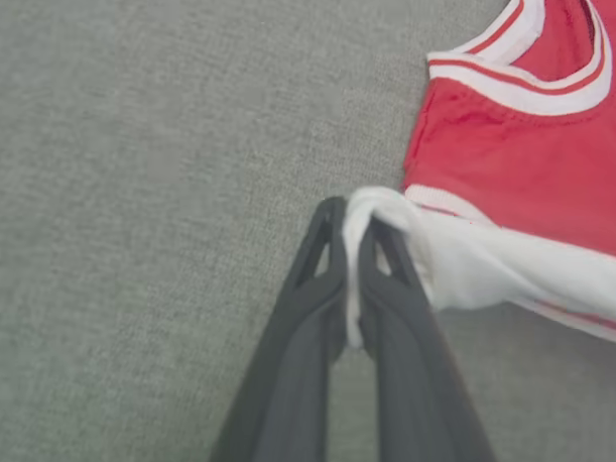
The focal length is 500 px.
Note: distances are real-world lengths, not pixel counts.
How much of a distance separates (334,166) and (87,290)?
0.299ft

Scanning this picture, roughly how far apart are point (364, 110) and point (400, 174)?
0.032 m

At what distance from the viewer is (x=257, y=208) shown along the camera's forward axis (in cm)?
18.0

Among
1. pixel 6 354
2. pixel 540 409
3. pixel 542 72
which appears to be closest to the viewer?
pixel 6 354

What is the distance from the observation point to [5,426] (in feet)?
0.469

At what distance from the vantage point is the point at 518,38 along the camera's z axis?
0.236 meters

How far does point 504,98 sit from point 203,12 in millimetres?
138

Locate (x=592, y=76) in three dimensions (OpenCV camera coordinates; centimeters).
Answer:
(14.4, -7.9, 23.0)

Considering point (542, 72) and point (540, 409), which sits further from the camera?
point (542, 72)

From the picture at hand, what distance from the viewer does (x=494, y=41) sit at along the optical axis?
23.1 cm

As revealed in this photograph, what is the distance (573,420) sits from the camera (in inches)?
6.87

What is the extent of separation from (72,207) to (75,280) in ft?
0.082

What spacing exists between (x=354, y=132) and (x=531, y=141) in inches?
3.24

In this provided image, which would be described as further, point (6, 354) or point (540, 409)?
point (540, 409)

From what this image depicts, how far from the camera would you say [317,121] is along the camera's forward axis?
196 mm

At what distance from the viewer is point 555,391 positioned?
0.582 feet

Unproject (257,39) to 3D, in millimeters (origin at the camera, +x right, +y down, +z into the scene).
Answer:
(-22, -82, 207)

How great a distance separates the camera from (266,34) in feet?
0.688

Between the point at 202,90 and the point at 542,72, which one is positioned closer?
the point at 202,90

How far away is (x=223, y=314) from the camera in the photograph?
16.4cm

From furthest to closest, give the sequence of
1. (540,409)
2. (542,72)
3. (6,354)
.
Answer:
(542,72), (540,409), (6,354)

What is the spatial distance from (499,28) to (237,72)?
5.48 inches

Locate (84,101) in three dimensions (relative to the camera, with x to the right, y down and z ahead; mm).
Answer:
(-80, -47, 184)
